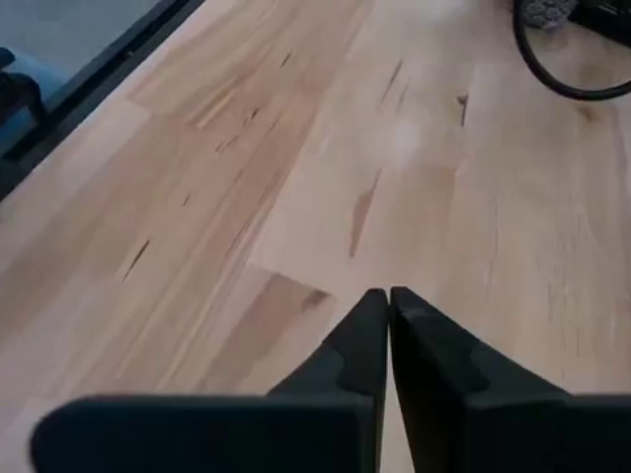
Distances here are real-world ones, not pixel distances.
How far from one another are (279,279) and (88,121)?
0.117 m

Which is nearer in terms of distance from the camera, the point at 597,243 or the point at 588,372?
the point at 588,372

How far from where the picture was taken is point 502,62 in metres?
0.327

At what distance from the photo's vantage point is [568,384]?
7.38 inches

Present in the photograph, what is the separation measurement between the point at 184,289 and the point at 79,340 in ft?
0.127

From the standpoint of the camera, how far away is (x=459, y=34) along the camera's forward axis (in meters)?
0.334

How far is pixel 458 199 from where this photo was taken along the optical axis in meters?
0.235

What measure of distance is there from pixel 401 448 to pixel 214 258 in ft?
0.348

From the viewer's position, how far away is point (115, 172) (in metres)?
0.196

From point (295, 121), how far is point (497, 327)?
0.150m

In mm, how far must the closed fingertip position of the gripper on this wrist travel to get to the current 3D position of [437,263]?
108

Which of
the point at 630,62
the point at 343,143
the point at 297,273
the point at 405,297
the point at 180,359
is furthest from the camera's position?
the point at 630,62

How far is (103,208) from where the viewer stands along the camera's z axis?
186mm

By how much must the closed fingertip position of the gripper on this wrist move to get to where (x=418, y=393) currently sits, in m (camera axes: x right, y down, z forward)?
(-0.001, 0.010, -0.030)

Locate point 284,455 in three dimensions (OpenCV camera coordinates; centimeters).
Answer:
(-0.2, 1.8, 3.6)

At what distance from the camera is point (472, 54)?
0.322 meters

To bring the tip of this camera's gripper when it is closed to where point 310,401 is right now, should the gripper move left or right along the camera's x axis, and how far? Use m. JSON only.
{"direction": "left", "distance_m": 0.021}

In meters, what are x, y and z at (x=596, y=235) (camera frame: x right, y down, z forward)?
(0.171, 0.000, 0.245)

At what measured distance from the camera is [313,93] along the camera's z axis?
0.254 m

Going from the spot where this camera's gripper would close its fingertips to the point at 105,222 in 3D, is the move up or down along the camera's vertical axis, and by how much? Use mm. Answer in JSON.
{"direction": "up", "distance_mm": 24}

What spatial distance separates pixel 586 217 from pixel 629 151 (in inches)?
3.95

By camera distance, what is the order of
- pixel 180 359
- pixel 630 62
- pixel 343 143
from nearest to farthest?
pixel 180 359, pixel 343 143, pixel 630 62

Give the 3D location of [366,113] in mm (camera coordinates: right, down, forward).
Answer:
(31, -74, 255)

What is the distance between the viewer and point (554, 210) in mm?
248

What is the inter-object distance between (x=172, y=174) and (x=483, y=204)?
165mm

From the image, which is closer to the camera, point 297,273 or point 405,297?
point 405,297

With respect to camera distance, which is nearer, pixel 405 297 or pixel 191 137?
pixel 405 297
